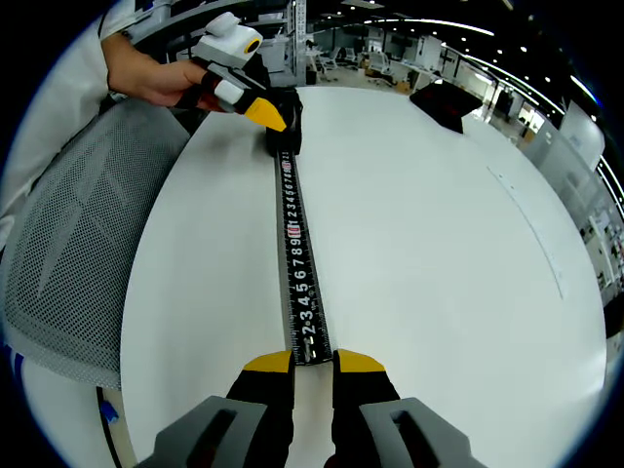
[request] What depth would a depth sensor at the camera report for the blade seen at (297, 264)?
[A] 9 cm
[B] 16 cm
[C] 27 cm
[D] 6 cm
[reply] [B] 16 cm
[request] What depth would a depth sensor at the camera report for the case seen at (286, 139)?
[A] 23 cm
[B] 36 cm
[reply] [A] 23 cm
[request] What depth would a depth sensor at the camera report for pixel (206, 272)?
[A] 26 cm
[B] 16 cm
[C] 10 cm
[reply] [B] 16 cm
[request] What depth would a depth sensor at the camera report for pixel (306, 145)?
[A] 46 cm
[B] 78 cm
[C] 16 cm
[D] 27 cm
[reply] [D] 27 cm
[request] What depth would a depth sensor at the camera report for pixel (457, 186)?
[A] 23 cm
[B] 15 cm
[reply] [A] 23 cm
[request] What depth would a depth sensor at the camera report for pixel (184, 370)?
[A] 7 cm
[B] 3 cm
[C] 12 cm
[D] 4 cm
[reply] [C] 12 cm
